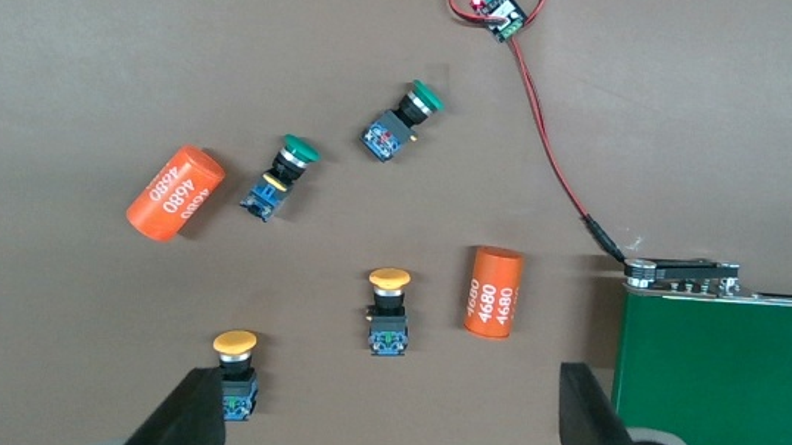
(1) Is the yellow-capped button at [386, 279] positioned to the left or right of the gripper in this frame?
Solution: left
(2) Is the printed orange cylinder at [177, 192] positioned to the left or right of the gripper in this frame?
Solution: left
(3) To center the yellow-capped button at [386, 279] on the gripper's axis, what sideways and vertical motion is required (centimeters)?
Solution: left 3 centimeters / down 8 centimeters
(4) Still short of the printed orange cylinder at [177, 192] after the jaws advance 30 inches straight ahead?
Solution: no
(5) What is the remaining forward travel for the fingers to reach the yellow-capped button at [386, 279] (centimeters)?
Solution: around 37 centimeters
